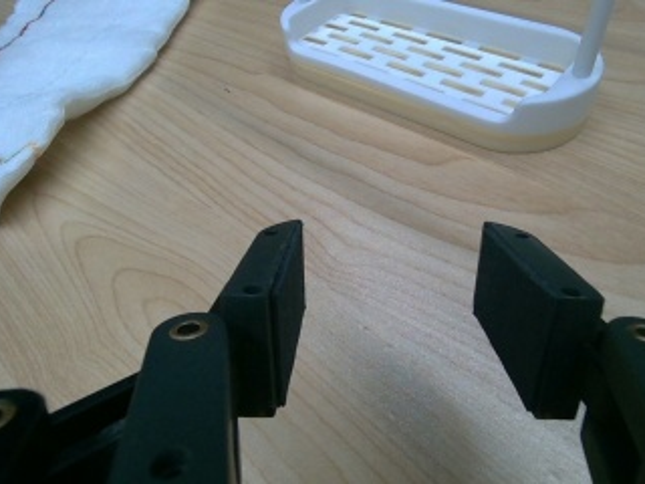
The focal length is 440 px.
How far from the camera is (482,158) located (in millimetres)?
184

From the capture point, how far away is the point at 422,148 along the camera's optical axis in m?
0.193

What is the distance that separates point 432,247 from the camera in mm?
159

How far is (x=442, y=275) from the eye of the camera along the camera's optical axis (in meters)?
0.151

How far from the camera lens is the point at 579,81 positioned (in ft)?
0.542

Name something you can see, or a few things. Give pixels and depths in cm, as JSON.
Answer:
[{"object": "cloth", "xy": [41, 69], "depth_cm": 27.3}, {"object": "white slotted tray", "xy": [523, 115], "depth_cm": 16.8}]

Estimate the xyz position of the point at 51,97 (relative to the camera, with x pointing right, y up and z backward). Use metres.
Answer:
(-0.143, 0.076, -0.241)

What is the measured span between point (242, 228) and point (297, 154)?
4.7cm

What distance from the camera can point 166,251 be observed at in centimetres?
17.8

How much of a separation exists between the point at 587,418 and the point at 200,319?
6.7 centimetres

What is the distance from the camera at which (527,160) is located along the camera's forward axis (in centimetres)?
17.9

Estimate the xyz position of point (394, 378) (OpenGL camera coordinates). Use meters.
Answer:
(0.022, -0.041, -0.131)

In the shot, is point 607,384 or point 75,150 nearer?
point 607,384

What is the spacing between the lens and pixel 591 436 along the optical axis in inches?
2.66

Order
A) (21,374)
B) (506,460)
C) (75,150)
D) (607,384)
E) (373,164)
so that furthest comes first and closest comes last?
1. (75,150)
2. (373,164)
3. (21,374)
4. (506,460)
5. (607,384)

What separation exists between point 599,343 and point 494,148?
0.433ft

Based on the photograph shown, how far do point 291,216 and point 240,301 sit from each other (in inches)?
4.21

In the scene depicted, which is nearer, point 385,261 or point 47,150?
point 385,261
